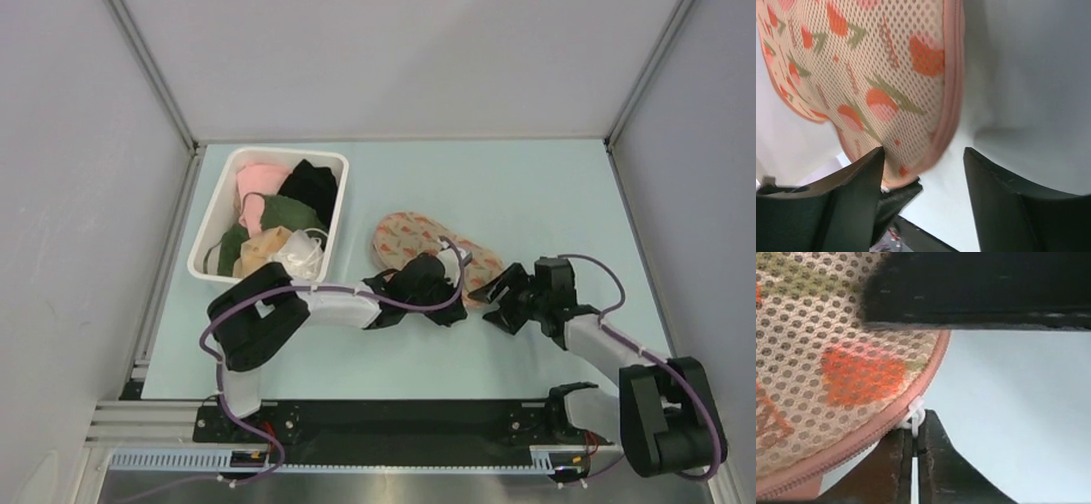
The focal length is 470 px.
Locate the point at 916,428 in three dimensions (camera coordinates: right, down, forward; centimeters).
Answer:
(-0.2, 1.3, 12.4)

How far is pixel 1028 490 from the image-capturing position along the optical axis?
21.7 centimetres

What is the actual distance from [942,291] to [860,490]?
0.050 meters

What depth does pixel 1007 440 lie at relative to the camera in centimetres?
21.1

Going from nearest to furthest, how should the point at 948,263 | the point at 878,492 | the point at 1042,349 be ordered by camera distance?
the point at 878,492
the point at 948,263
the point at 1042,349

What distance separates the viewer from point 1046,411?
0.222 m

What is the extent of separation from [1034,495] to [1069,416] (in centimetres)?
4.2

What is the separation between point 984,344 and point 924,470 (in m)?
0.116

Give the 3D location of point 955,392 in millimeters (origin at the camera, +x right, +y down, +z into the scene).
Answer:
(14, 6, 198)

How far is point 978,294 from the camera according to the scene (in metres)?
0.105

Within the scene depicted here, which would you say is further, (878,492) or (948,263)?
(948,263)

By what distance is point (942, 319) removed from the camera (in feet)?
0.356

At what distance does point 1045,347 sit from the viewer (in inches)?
8.69

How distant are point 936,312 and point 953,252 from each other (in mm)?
14

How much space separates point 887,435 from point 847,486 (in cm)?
3.3

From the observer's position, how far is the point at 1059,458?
8.89 inches

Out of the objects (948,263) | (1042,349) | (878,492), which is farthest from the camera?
(1042,349)

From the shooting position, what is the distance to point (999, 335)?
20.9cm

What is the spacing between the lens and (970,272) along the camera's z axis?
106 mm

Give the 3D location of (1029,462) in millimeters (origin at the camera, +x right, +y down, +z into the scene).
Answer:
(50, 39, 217)

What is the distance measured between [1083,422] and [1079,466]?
0.022 metres
